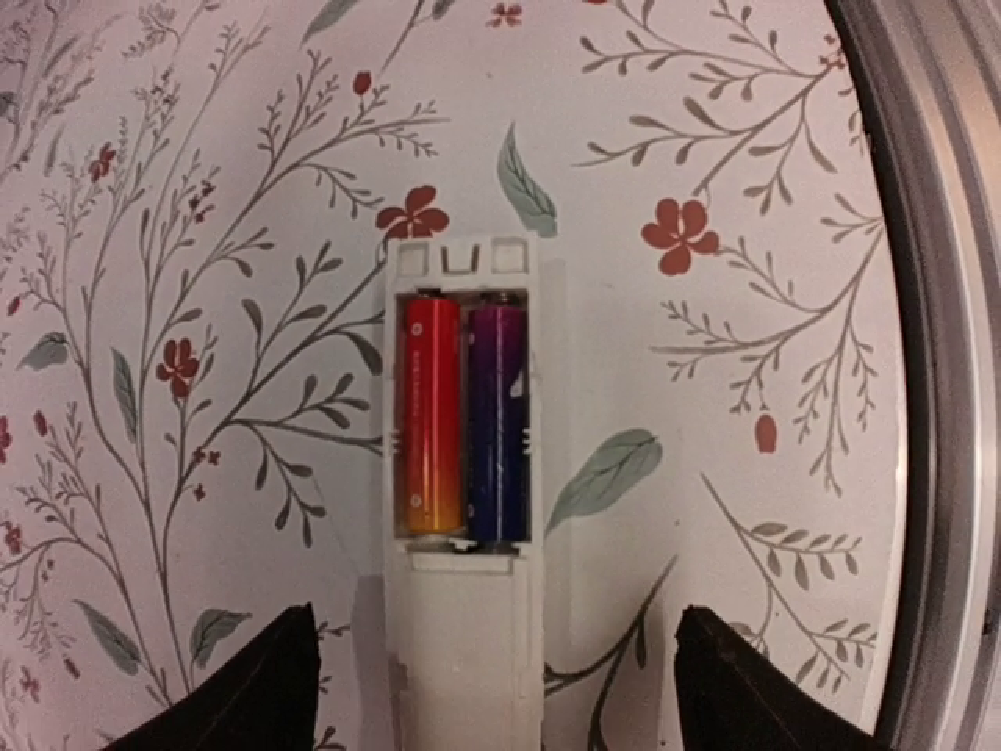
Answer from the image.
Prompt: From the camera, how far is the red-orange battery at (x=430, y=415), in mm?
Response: 94 millimeters.

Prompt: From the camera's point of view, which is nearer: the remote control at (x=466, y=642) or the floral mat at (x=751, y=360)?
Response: The remote control.

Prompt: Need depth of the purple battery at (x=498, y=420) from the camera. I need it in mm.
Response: 93 millimeters.

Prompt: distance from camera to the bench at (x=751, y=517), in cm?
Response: 10.5 centimeters.

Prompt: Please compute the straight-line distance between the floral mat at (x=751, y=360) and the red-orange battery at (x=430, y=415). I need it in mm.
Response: 71 millimeters.

